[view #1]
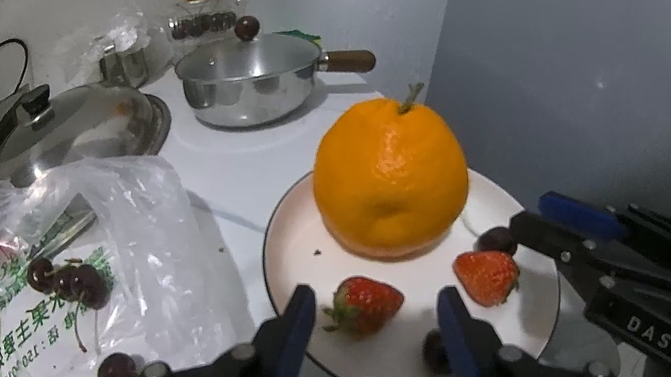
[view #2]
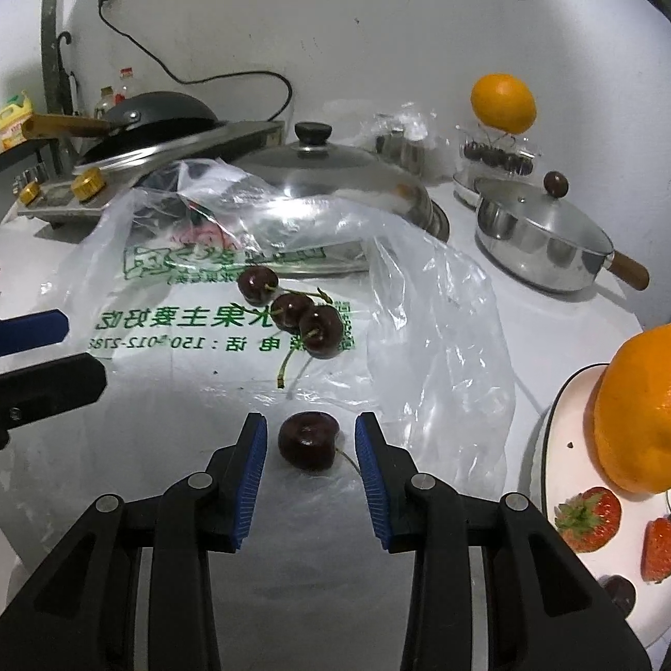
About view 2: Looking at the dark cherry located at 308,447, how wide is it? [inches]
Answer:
1.0 inches
